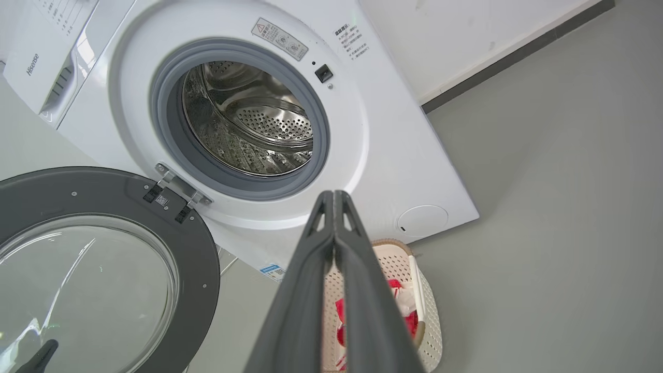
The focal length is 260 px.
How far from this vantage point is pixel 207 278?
57.1 centimetres

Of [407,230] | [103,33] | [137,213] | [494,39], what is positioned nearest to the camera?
[103,33]

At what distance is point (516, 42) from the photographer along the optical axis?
0.850 m

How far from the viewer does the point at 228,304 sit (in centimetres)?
105.2

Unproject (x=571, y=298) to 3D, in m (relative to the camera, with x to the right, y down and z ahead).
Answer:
(0.409, 0.191, 0.415)

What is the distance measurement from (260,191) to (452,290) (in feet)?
1.576

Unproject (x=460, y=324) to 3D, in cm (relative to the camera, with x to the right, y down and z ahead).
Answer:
(25.7, 27.4, 49.6)

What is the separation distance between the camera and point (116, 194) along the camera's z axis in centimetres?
48.0

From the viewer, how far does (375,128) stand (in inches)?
17.60

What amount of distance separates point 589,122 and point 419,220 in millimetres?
480

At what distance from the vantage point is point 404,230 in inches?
24.39

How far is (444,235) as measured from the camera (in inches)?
25.34

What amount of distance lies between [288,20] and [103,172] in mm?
439

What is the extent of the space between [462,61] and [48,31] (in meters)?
1.084

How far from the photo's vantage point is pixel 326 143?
0.497 meters

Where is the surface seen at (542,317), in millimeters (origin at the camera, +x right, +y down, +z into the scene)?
(366, 226, 424)

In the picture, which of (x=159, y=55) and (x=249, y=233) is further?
(x=249, y=233)

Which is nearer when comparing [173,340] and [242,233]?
[173,340]

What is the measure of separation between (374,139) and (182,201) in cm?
44.0

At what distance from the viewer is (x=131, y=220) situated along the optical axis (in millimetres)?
488

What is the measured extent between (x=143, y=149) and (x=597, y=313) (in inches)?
34.74

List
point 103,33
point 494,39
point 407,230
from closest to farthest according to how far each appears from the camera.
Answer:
point 103,33 → point 407,230 → point 494,39

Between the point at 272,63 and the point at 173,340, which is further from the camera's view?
the point at 173,340
